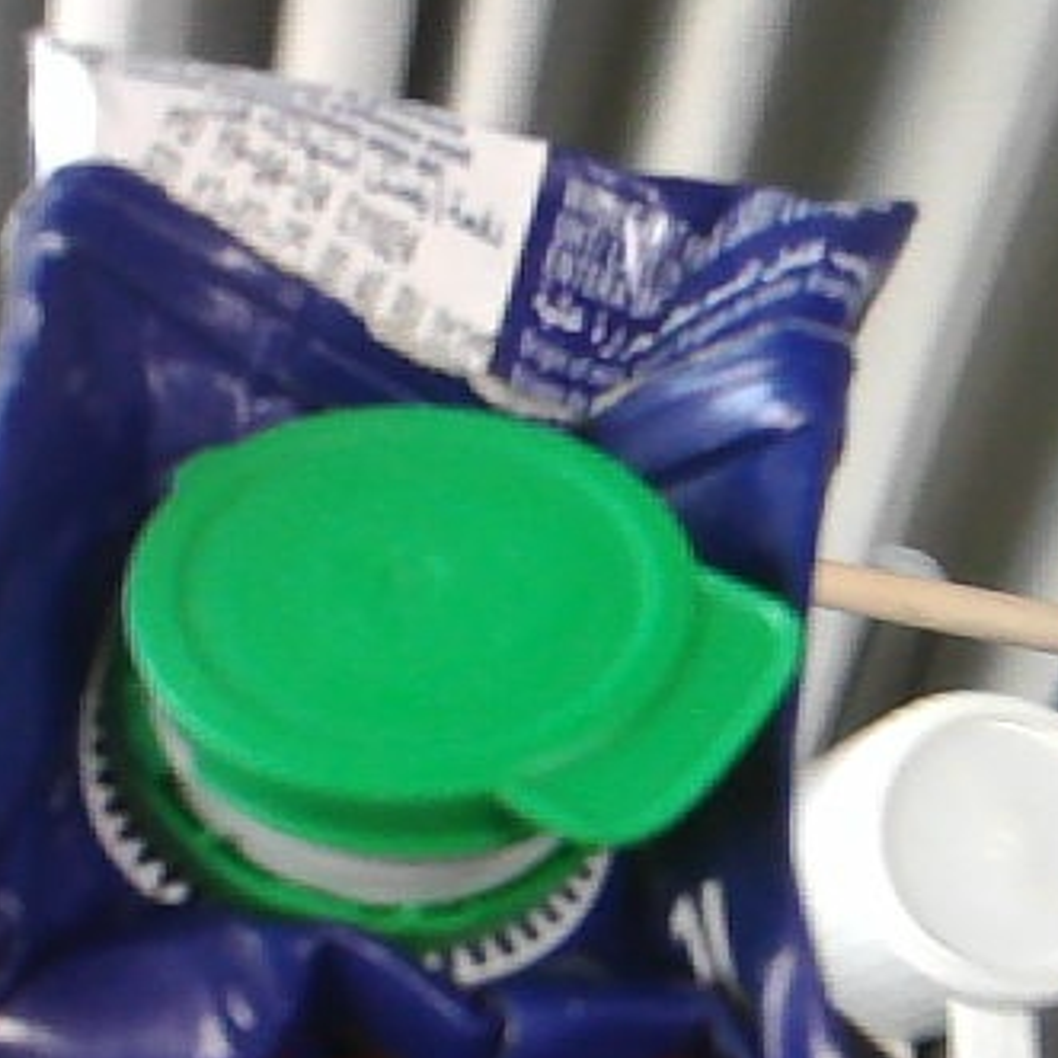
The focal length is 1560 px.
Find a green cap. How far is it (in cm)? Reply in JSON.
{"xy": [429, 634], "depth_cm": 7.2}
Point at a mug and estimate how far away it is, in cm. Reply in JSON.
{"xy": [976, 842], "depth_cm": 36.4}
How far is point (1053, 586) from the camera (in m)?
0.56
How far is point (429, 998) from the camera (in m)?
0.07
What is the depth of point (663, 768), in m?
0.07
